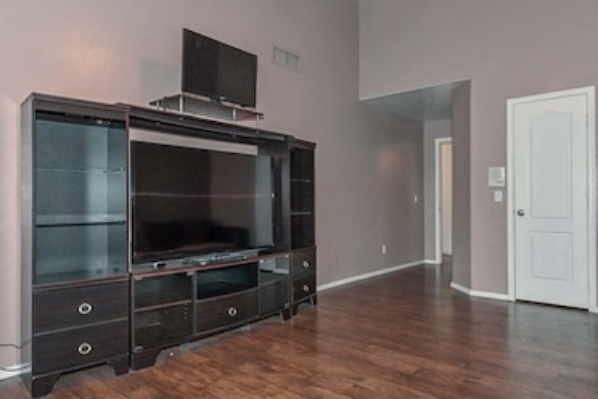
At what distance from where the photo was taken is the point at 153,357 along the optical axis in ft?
9.11

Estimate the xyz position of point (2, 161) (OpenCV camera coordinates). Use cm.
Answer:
(-188, -24, 261)

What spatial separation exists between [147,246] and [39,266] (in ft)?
2.28

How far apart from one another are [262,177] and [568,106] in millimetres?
3034

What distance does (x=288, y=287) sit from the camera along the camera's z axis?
3866 millimetres

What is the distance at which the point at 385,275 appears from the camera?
232 inches

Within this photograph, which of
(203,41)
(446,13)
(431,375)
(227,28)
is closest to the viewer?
(431,375)

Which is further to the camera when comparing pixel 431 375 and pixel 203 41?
pixel 203 41

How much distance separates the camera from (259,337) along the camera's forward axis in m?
3.35

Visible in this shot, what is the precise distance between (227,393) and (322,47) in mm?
4043

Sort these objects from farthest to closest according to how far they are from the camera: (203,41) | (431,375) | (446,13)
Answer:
(446,13) > (203,41) > (431,375)

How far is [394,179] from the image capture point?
630cm

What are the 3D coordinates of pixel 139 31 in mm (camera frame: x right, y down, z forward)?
(-1283, -1340, 3327)

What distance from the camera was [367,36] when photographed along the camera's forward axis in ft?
18.3

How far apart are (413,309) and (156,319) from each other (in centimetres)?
247

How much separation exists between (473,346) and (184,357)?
6.84 feet

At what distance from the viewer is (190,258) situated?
318cm

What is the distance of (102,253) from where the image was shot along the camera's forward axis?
2.99 meters

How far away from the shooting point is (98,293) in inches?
100

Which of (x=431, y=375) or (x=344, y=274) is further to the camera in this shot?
(x=344, y=274)

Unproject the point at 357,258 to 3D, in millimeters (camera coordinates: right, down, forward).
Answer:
(759, 772, 5549)

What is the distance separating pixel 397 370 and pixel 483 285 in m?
2.46
